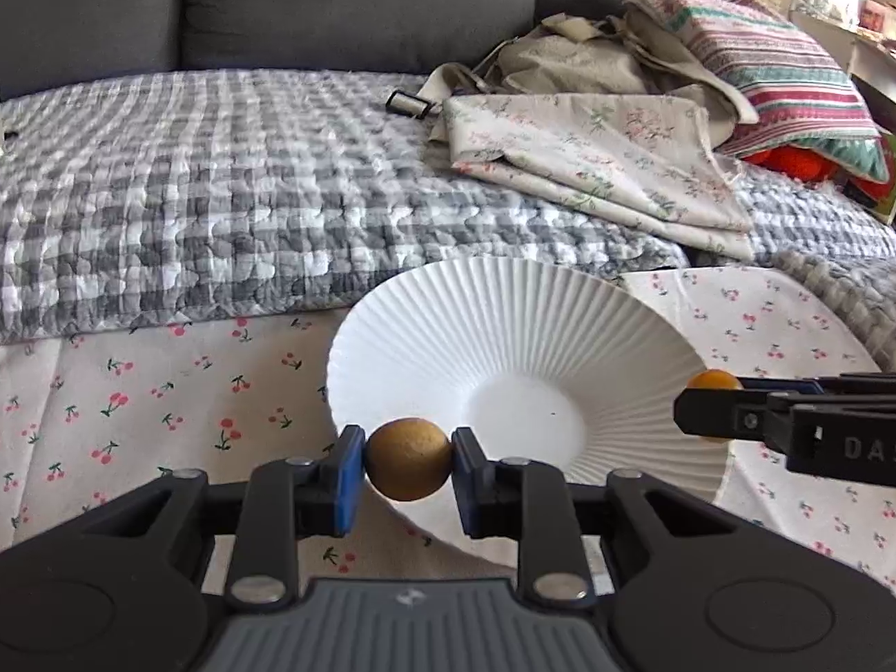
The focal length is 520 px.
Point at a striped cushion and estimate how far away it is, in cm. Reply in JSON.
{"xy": [808, 103], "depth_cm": 47.5}
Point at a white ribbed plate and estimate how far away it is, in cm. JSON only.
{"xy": [559, 369], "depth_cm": 30.2}
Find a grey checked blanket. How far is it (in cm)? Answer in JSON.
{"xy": [145, 200], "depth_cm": 32.4}
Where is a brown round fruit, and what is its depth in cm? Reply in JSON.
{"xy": [409, 458], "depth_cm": 13.4}
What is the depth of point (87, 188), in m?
0.320
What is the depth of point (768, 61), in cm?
50.1
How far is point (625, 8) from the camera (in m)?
0.678
